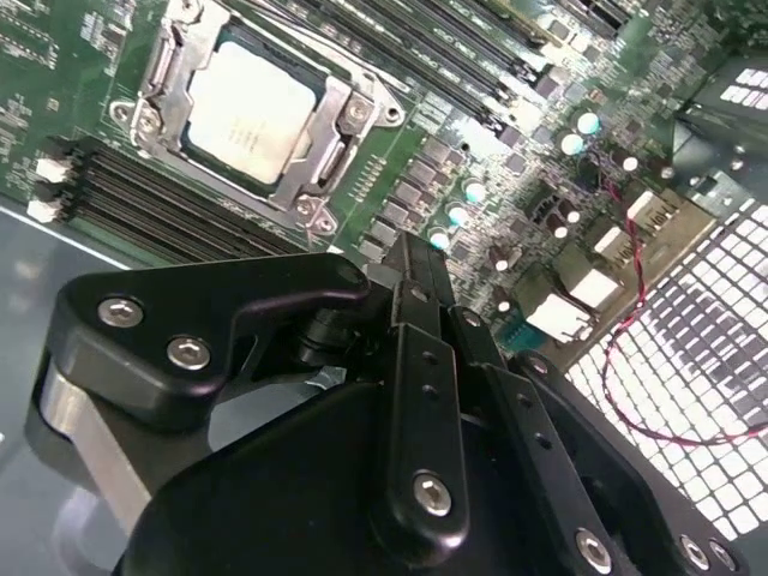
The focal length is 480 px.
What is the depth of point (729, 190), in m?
0.170
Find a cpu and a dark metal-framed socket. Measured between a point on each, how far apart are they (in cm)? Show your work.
Cpu: at (251, 114), depth ≈ 18.5 cm
Dark metal-framed socket: at (313, 179), depth ≈ 19.9 cm
Difference in the image plane ≈ 3.2 cm
Depth difference = 19.9 - 18.5 = 1.4 cm
Straight-line distance = sqrt(difference in the image plane^2 + depth difference^2) = sqrt(3.2^2 + 1.4^2) = 3.5 cm
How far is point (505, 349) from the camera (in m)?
0.243
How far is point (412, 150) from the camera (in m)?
0.198
